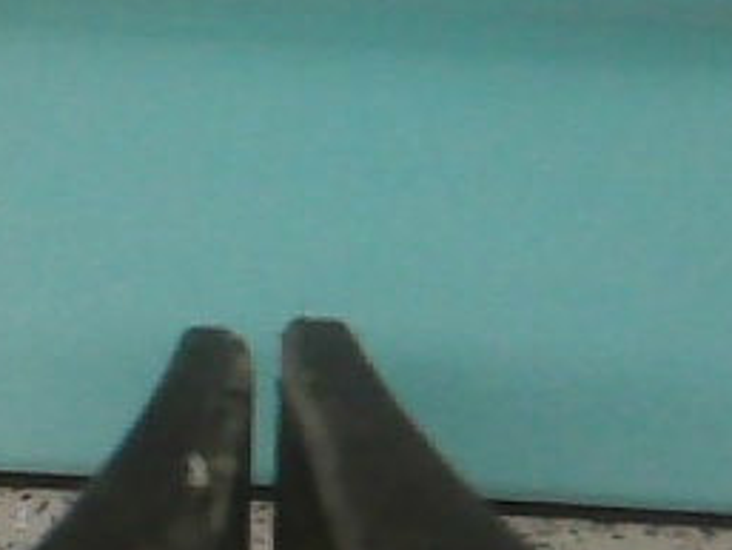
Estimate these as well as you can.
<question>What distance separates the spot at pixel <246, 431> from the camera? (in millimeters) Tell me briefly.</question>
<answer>From the viewpoint of this photo, the spot at pixel <246, 431> is 96 millimeters away.</answer>
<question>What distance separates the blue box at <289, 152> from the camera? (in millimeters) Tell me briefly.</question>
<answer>From the viewpoint of this photo, the blue box at <289, 152> is 193 millimeters away.</answer>
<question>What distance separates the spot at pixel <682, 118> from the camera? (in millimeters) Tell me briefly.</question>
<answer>From the viewpoint of this photo, the spot at pixel <682, 118> is 192 millimeters away.</answer>
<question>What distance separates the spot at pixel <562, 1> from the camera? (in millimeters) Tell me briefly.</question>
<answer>From the viewpoint of this photo, the spot at pixel <562, 1> is 181 millimeters away.</answer>
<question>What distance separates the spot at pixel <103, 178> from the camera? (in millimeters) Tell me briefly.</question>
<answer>From the viewpoint of this photo, the spot at pixel <103, 178> is 194 millimeters away.</answer>
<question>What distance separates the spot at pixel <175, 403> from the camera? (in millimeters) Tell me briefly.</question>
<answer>From the viewpoint of this photo, the spot at pixel <175, 403> is 96 millimeters away.</answer>
